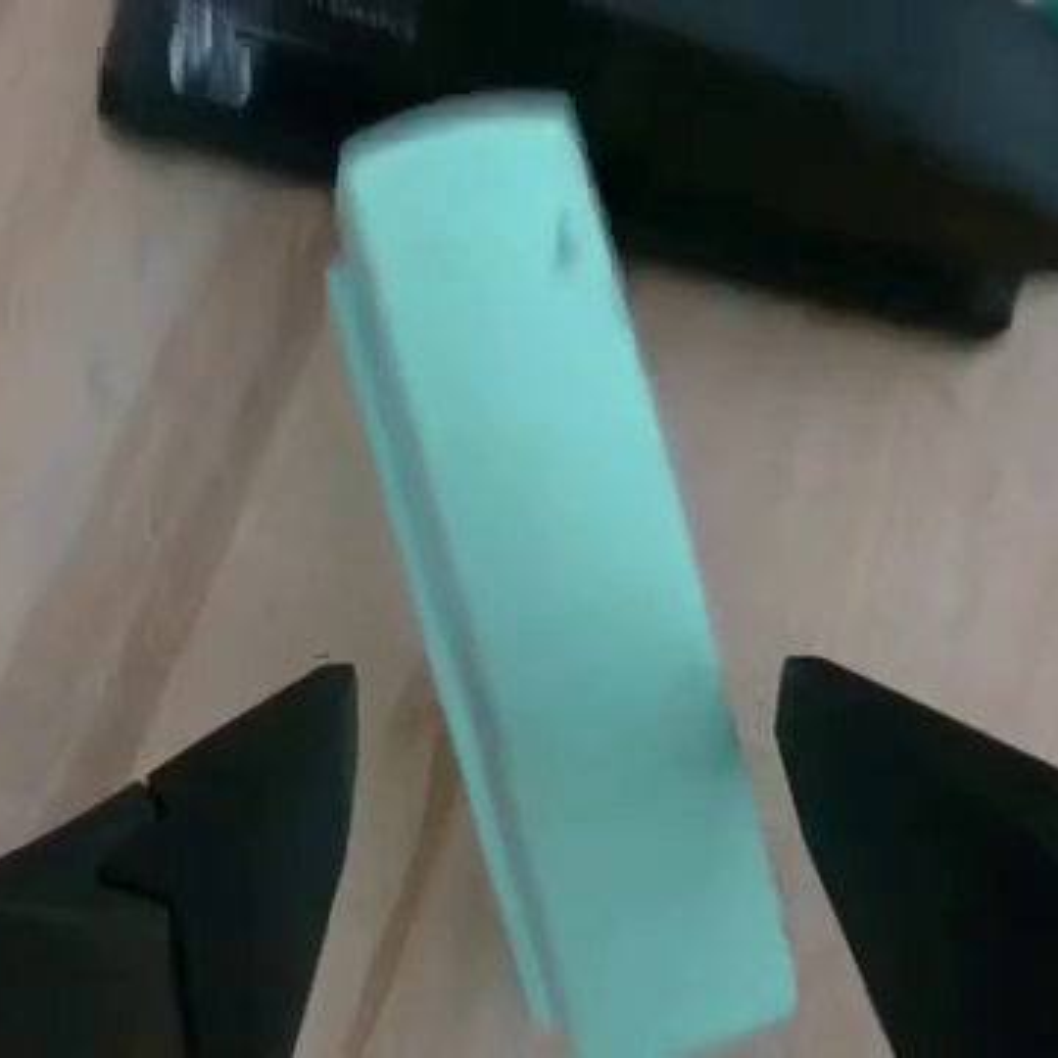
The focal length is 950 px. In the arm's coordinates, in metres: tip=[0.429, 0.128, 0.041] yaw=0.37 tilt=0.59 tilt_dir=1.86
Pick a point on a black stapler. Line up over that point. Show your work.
Black stapler: at (703, 133)
Going straight down, the gripper lands at: (565, 695)
Offset right in the picture: about 0.020 m
Offset up in the picture: about 0.074 m
Picture right, in the arm's axes = (cos(yaw), sin(yaw)) = (cos(0.37), sin(0.37)) = (0.932, 0.362)
Picture up, in the arm's axes = (-sin(yaw), cos(yaw)) = (-0.362, 0.932)
Move = offset right * picture right + offset up * picture up = 0.020 * (0.932, 0.362) + 0.074 * (-0.362, 0.932) = (-0.008, 0.076) m
Goal = tip + move = (0.429, 0.128) + (-0.008, 0.076) = (0.421, 0.204) m
Distance to move = sqrt((-0.008)^2 + 0.076^2) = 0.076 m
Lined up before the move (within 0.02 m)? 0.076 >= 0.02, so no
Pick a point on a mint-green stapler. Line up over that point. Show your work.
Mint-green stapler: at (545, 527)
Going straight down, the gripper lands at: (565, 695)
Offset right in the picture: about -0.004 m
Offset up in the picture: about 0.017 m
Picture right, in the arm's axes = (cos(yaw), sin(yaw)) = (cos(0.37), sin(0.37)) = (0.932, 0.362)
Picture up, in the arm's axes = (-sin(yaw), cos(yaw)) = (-0.362, 0.932)
Move = offset right * picture right + offset up * picture up = -0.004 * (0.932, 0.362) + 0.017 * (-0.362, 0.932) = (-0.010, 0.014) m
Goal = tip + move = (0.429, 0.128) + (-0.010, 0.014) = (0.419, 0.142) m
Distance to move = sqrt((-0.010)^2 + 0.014^2) = 0.017 m
Lined up before the move (within 0.02 m)? 0.017 < 0.02, so yes
